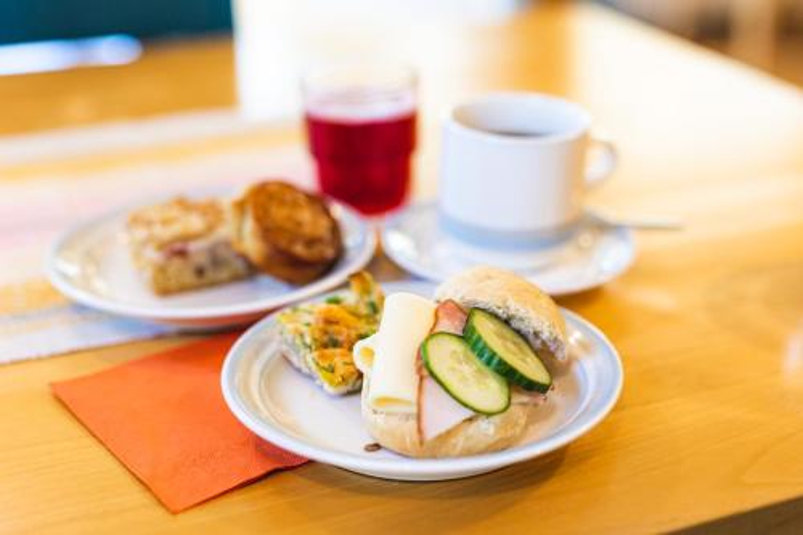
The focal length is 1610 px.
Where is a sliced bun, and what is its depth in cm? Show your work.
Location: (450, 439)
Edge pixels: (368, 431), (522, 432)
Apparent span = sqrt((522 - 368)^2 + (432 - 431)^2) = 154 px
Real span ≈ 6.5 cm
Distance = focal length * real span / apparent span = 1610 * 6.5 / 154 = 68.0 cm
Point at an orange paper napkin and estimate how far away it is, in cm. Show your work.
Location: (174, 424)
Edge pixels: (55, 383), (289, 466)
Apparent span = sqrt((289 - 55)^2 + (466 - 383)^2) = 248 px
Real span ≈ 11.5 cm
Distance = focal length * real span / apparent span = 1610 * 11.5 / 248 = 74.7 cm
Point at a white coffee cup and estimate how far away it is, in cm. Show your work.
Location: (517, 169)
Edge pixels: (439, 211), (590, 127)
Apparent span = sqrt((590 - 439)^2 + (211 - 127)^2) = 173 px
Real span ≈ 9.4 cm
Distance = focal length * real span / apparent span = 1610 * 9.4 / 173 = 87.5 cm
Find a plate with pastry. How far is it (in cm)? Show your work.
Location: (424, 376)
Edge pixels: (222, 383), (620, 370)
Apparent span = sqrt((620 - 222)^2 + (383 - 370)^2) = 398 px
Real span ≈ 17.6 cm
Distance = focal length * real span / apparent span = 1610 * 17.6 / 398 = 71.2 cm
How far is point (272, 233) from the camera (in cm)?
85.7
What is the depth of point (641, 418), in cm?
74.5
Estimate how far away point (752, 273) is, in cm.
88.7
